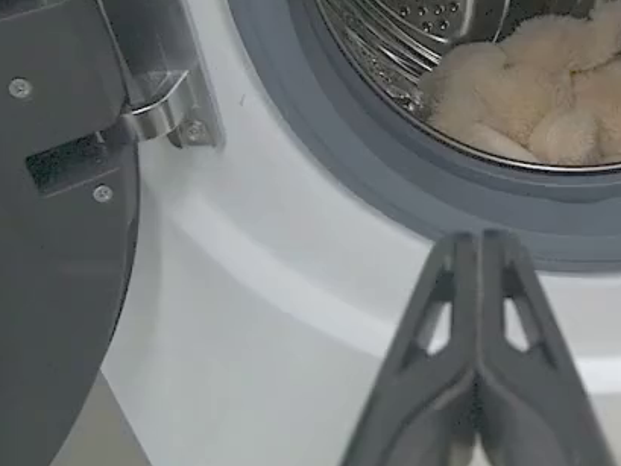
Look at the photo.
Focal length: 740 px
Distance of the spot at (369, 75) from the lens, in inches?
18.8 in.

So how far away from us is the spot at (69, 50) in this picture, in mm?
341 mm.

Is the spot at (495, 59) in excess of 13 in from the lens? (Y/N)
Y.

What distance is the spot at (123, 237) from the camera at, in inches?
15.2 in.

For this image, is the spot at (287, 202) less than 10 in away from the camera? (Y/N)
N.

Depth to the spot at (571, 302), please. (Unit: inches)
16.7 in.

